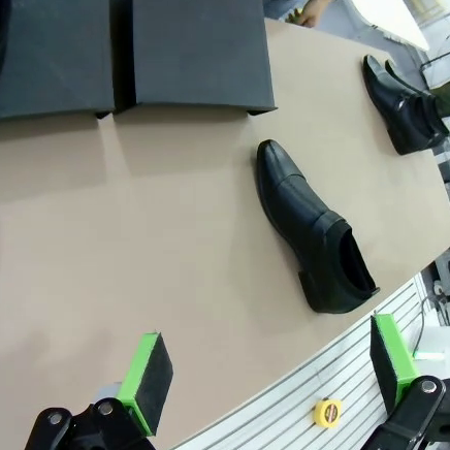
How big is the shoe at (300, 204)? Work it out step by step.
Actual size ≈ 26.8 cm
Opposite edges: (269, 140), (351, 309)
Size in pixels = √((351 − 269)² + (309 − 140)²) = 188 px
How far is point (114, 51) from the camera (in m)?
0.416
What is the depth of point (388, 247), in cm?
73.3
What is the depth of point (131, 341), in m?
0.371
